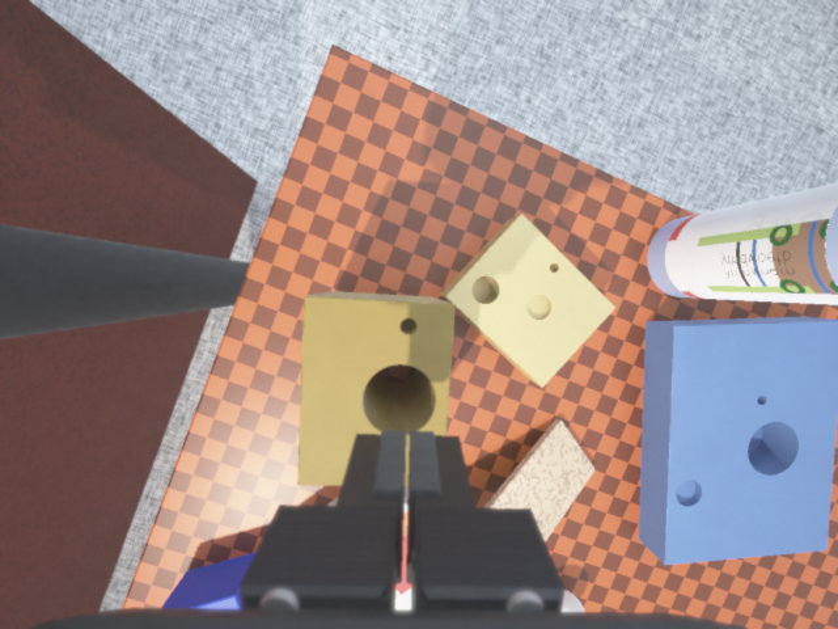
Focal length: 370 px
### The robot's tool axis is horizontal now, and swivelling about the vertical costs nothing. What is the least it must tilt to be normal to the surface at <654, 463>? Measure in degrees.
0

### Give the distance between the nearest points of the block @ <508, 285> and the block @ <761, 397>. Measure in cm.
3.8

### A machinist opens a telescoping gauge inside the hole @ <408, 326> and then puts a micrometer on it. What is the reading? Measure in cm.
0.7

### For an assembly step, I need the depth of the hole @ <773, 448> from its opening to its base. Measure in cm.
2.2

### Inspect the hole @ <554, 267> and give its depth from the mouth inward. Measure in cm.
0.6

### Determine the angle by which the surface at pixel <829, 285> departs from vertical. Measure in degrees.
0

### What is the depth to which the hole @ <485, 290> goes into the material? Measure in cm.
1.8

